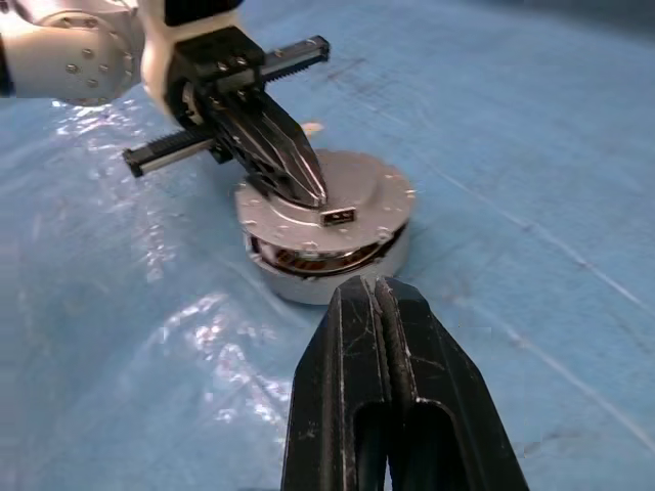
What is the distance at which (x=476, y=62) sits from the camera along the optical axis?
35.7 cm

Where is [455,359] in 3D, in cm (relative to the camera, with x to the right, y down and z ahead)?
(2.2, 1.9, 6.8)

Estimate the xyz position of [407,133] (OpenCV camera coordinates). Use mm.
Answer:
(64, -84, 304)

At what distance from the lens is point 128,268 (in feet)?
0.872

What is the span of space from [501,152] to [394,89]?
0.125 m

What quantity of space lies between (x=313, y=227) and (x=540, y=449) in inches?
5.27

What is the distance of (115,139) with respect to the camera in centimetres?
36.6

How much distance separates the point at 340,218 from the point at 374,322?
118 millimetres

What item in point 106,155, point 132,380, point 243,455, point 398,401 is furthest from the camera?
point 106,155

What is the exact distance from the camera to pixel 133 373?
0.712 feet

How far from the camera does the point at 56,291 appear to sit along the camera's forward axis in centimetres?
26.5

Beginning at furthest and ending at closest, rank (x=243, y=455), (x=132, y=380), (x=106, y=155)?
(x=106, y=155), (x=132, y=380), (x=243, y=455)

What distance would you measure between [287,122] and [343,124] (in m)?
0.147

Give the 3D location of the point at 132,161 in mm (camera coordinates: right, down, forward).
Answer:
(-99, -44, 208)

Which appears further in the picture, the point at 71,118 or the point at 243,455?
the point at 71,118

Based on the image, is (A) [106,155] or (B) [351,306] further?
(A) [106,155]

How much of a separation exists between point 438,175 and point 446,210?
0.106 feet

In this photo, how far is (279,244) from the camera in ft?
0.617

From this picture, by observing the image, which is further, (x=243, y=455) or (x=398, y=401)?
(x=243, y=455)

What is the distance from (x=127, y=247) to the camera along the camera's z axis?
0.914 feet

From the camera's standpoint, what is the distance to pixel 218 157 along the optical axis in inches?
8.89

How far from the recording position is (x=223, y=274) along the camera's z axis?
0.810 feet

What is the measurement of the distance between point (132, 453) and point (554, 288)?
222 millimetres
